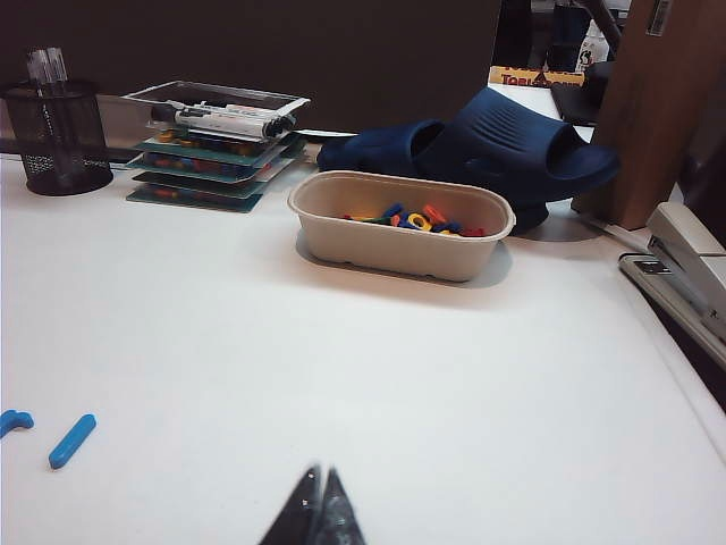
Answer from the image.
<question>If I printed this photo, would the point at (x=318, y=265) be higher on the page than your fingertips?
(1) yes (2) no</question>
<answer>1</answer>
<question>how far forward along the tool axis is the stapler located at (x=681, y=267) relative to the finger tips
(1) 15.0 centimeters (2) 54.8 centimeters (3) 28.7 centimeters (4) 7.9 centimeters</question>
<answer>3</answer>
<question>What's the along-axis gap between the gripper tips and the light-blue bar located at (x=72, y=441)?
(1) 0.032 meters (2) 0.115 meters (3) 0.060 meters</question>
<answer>2</answer>
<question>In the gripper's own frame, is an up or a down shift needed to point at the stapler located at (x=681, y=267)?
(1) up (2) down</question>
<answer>2</answer>
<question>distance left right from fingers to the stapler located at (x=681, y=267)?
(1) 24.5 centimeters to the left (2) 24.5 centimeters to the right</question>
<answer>2</answer>
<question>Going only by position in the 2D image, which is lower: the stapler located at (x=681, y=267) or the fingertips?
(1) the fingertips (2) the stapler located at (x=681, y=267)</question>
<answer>1</answer>
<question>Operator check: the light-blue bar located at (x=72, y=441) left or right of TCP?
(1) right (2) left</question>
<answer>2</answer>
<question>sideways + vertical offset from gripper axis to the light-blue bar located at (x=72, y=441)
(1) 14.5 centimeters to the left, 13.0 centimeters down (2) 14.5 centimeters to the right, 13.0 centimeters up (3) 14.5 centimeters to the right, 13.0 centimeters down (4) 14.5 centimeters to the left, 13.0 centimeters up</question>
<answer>1</answer>
